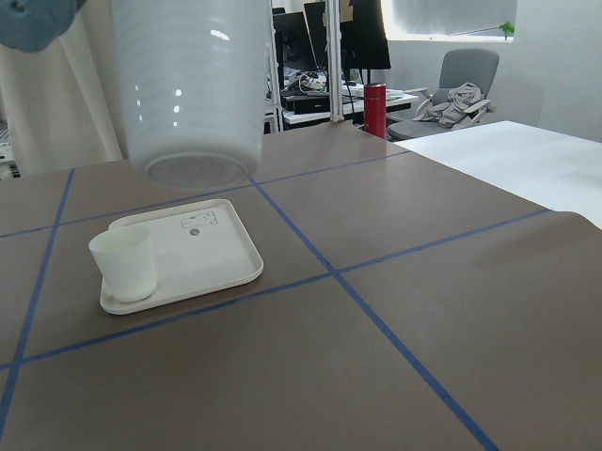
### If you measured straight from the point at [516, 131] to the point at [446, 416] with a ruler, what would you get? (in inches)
54.4 in

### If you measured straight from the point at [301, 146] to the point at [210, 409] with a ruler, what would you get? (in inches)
34.4 in

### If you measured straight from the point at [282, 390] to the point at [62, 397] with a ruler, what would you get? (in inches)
8.8 in

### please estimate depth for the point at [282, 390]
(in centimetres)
42.4 cm

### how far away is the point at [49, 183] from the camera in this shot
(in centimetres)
106.8 cm

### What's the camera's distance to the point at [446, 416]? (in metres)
0.383 m

